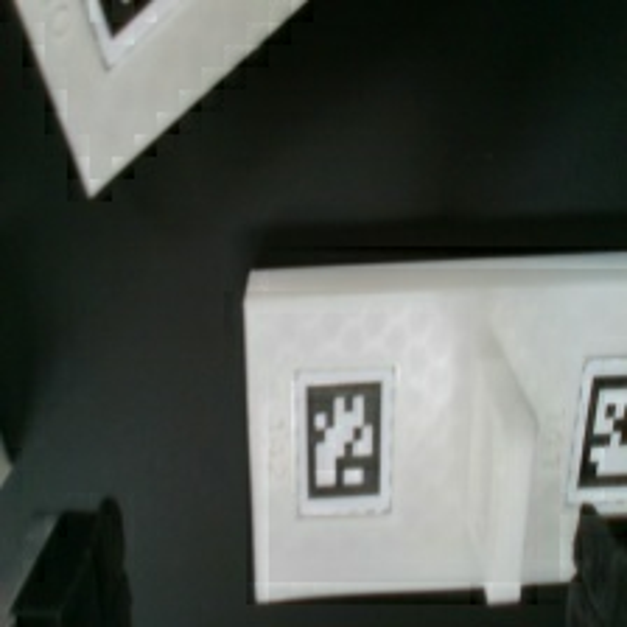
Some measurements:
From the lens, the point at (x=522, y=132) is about twelve centimetres away.
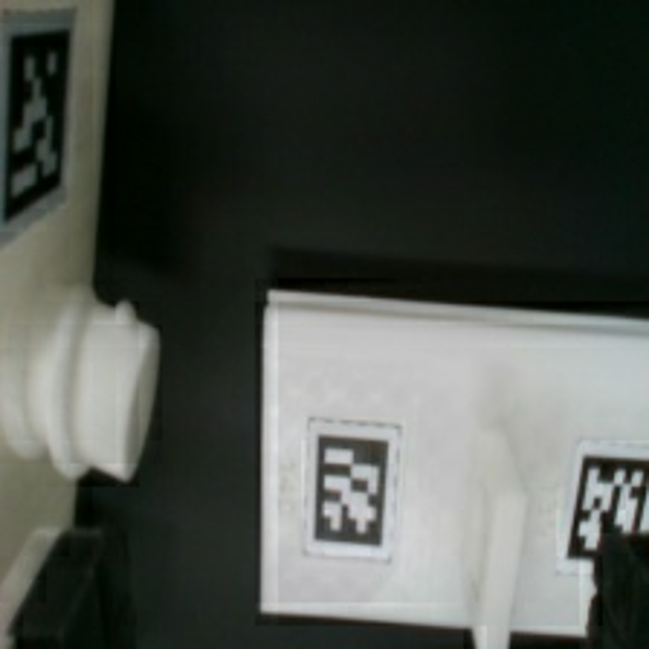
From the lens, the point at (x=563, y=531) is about thirteen centimetres away.
